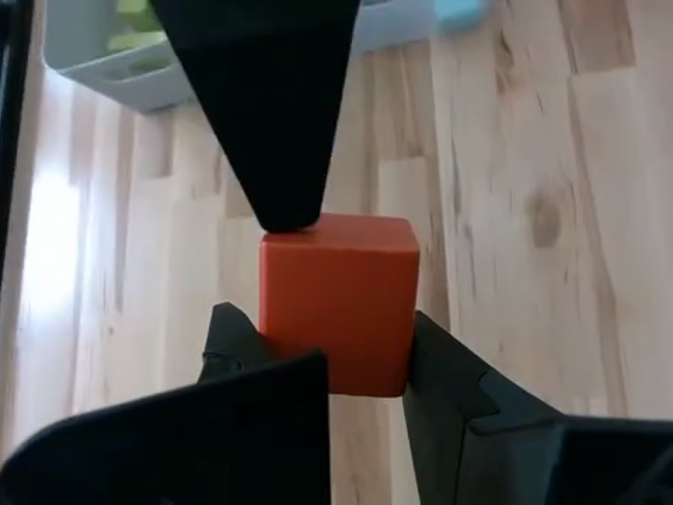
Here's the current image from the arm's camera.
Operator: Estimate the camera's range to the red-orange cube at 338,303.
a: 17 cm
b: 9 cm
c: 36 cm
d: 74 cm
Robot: b
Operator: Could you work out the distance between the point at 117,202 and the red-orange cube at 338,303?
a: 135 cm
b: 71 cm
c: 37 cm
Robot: c
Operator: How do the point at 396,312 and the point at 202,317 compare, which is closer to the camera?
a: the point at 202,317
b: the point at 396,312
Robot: b
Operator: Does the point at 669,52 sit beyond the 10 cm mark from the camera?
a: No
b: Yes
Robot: b
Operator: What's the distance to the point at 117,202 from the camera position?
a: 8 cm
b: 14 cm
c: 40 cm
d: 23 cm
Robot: c
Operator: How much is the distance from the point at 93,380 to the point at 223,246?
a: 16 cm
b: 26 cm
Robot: a
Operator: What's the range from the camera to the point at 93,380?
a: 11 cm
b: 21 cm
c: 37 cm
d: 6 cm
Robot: c
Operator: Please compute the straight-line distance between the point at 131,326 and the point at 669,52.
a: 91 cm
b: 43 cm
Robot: b
